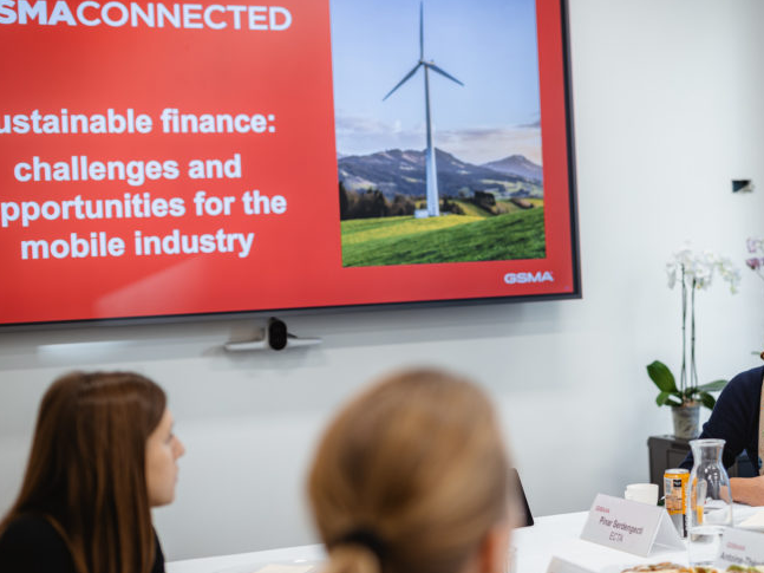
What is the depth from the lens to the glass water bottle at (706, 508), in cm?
265.0
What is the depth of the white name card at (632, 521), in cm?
265.8
